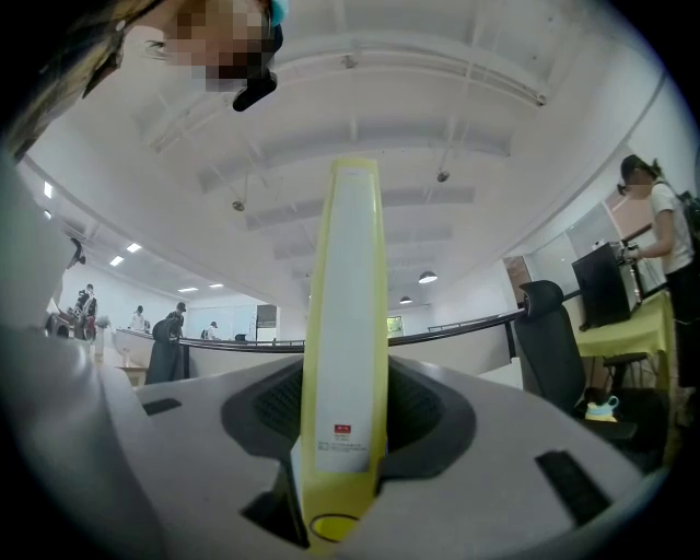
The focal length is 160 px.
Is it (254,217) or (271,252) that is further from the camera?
(271,252)

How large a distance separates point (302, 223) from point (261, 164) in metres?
1.70

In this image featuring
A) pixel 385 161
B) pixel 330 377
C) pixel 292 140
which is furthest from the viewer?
pixel 385 161

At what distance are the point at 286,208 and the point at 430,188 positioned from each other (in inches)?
121.30

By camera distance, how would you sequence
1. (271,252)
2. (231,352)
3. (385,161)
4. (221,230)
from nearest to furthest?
(231,352)
(385,161)
(221,230)
(271,252)

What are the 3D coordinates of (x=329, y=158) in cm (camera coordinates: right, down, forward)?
(-34.0, -186.9, 227.5)

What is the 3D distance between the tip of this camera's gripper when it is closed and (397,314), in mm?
6666

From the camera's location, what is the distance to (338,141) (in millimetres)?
2099

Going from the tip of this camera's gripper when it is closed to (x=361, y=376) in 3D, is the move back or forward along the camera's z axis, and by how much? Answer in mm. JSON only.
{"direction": "back", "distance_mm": 22}

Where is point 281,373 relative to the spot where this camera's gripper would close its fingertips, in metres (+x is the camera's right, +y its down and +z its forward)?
(-0.029, -0.002, -0.032)

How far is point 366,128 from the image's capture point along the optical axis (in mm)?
1928

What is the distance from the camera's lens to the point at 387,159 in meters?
2.33

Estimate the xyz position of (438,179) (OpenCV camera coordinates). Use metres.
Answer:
(1.214, -1.350, 1.967)

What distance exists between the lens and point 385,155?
2254 mm

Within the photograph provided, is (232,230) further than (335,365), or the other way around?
(232,230)

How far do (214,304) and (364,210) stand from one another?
6.86m

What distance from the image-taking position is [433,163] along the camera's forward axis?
237.5 centimetres

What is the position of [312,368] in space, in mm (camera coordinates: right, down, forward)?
(-22, 52, 85)

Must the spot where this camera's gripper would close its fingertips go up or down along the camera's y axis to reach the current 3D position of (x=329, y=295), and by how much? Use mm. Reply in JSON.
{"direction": "up", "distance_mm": 42}

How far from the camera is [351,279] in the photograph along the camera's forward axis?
0.10 meters

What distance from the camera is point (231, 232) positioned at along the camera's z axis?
3.22m

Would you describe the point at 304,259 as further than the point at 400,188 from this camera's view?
Yes

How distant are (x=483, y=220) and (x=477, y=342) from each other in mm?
3716

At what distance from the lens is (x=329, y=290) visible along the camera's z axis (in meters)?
0.10

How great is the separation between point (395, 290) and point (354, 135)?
5530 mm

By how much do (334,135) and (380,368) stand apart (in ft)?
9.53

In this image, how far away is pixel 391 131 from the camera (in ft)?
6.46
